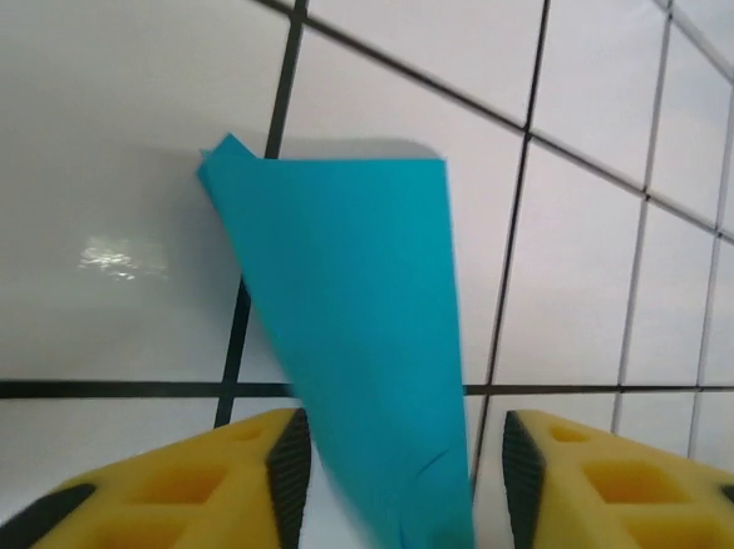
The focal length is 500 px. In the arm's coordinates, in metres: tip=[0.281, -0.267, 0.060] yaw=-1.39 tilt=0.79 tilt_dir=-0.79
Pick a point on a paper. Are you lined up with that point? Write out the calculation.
Paper: pixel (341, 242)
Where the gripper would land if it went straight down: (282, 370)
Error right in the picture: about 0.018 m
Error up in the picture: about 0.033 m
Picture right, in the arm's axes = (cos(yaw), sin(yaw)) = (cos(-1.39), sin(-1.39)) = (0.180, -0.984)
Picture up, in the arm's axes = (-sin(yaw), cos(yaw)) = (0.984, 0.180)
Move = error right * picture right + error up * picture up = 0.018 * (0.180, -0.984) + 0.033 * (0.984, 0.180) = (0.036, -0.012) m
New position = tip + move = (0.281, -0.267) + (0.036, -0.012) = (0.317, -0.279) m
Distance to move = sqrt(0.036^2 + (-0.012)^2) = 0.038 m
Lined up (within 0.02 m)? 0.038 >= 0.02, so no
